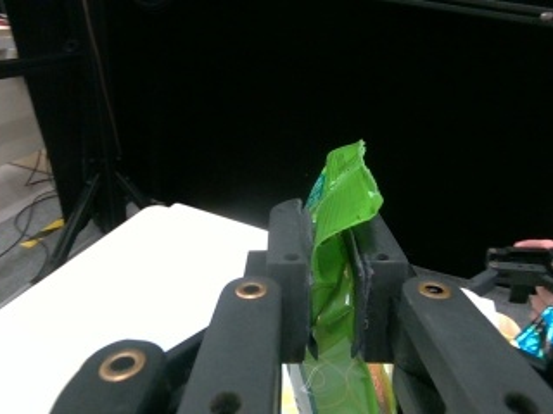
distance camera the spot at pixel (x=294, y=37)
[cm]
about 115.2 centimeters
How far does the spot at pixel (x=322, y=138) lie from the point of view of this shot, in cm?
about 125.5 centimeters
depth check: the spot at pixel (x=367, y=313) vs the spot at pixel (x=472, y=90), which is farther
the spot at pixel (x=472, y=90)
